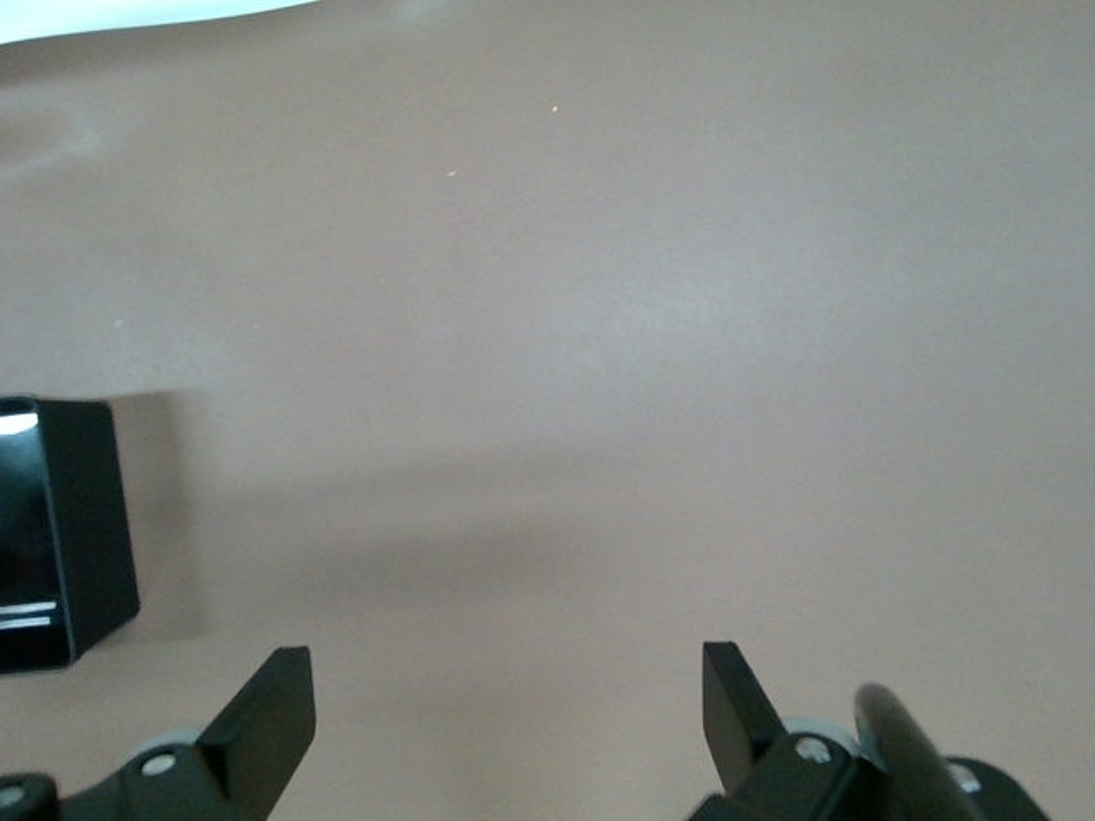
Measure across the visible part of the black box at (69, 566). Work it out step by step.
Actual span ≈ 23.0 cm
Edge pixels: (69, 402), (69, 664)
Span in pixels = 664 - 402 = 262 px
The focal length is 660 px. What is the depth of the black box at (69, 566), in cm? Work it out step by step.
Distance = focal length × actual span / span in pixels = 660 × 23.0 / 262 = 57.9 cm
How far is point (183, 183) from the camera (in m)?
0.641
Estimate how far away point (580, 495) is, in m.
0.639
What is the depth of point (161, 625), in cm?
67.0
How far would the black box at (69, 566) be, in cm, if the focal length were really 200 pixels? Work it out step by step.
Distance = focal length × actual span / span in pixels = 200 × 23.0 / 262 = 17.6 cm
